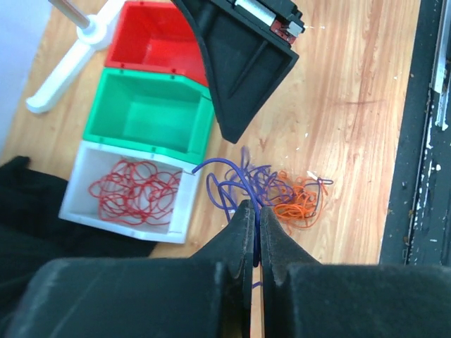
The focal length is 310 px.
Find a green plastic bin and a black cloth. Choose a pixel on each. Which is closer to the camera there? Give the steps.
Green plastic bin: pixel (153, 110), depth ≈ 53.5 cm
Black cloth: pixel (13, 235), depth ≈ 38.6 cm
Compare the depths: 38.6 < 53.5
Answer: black cloth
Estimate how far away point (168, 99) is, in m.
0.532
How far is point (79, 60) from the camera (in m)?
0.564
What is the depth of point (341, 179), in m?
0.461
